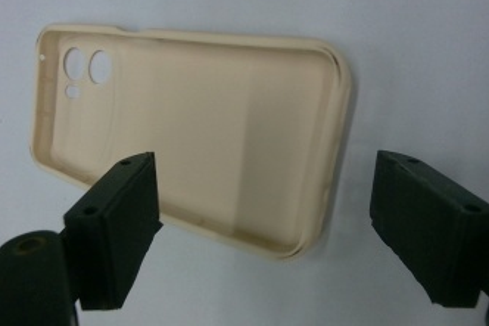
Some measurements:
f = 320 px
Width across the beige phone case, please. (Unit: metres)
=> I'd estimate 0.083 meters.
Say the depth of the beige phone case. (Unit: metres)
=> It's about 0.134 meters away.
